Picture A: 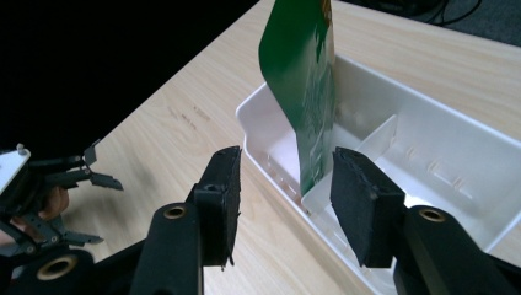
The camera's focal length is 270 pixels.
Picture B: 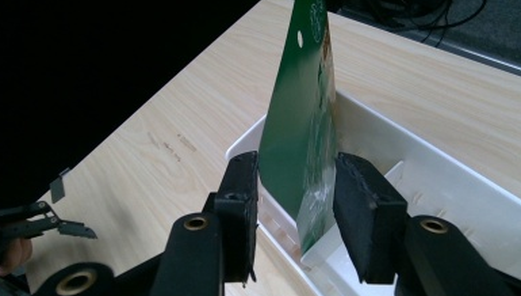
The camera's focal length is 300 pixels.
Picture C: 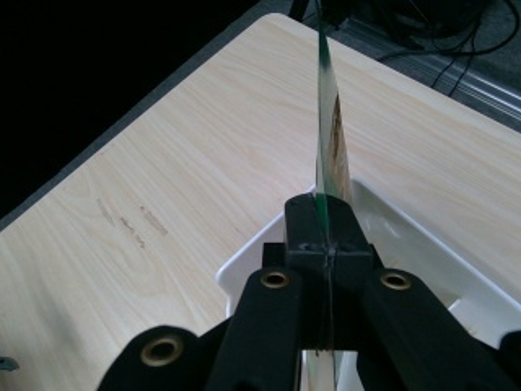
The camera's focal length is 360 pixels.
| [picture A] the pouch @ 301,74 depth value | 5.6 inches |
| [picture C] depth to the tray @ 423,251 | 9.3 inches |
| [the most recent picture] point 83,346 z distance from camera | 13.6 inches |
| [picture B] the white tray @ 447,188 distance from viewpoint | 9.4 inches |
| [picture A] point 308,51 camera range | 5.8 inches |
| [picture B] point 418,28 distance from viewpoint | 50.0 inches |
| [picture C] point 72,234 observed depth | 16.1 inches |
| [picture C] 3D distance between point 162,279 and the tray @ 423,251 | 9.6 inches |
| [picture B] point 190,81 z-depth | 20.1 inches |
